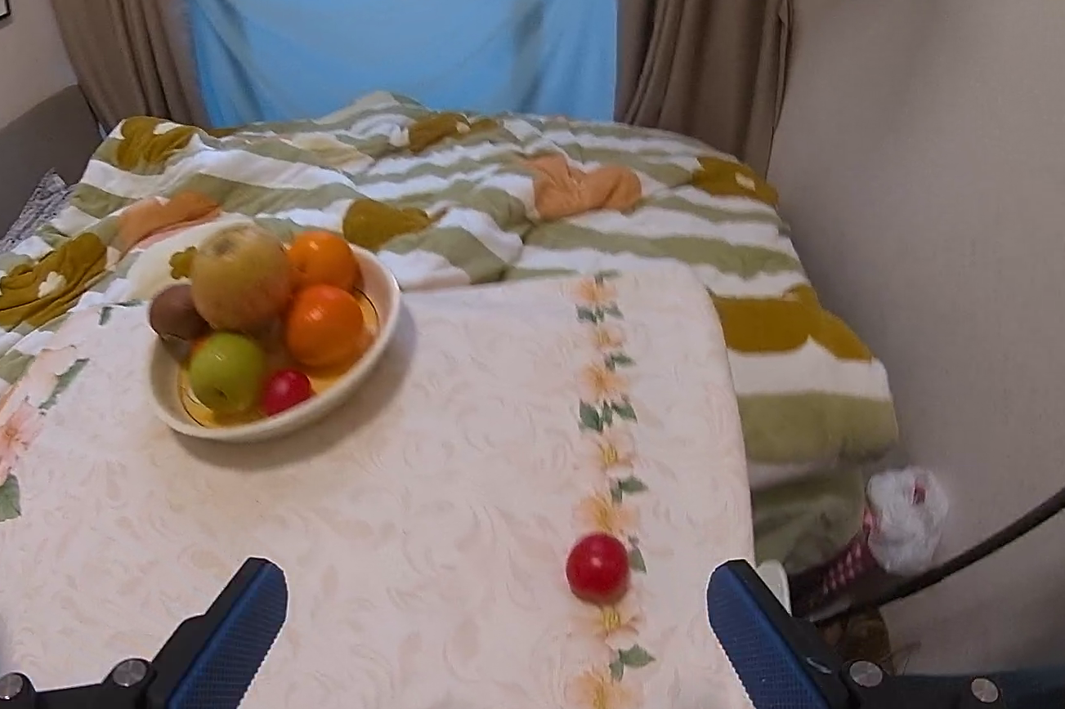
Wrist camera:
Which side of the red tomato-like fruit near (599,559) is the small orange fruit near (322,323) on, right or left?
left
Would a gripper entering from the left border of the photo reach the white plastic bag near (908,501) sooner than one entering from the right border?
no
If the photo were read like a map with north at the top, which of the red tomato-like fruit near (599,559) or the small orange fruit near (322,323) would be further north?
the small orange fruit
If this photo were printed on thin paper and viewed from the front, which side would the white plastic bag near (908,501) be on, right or left?
right
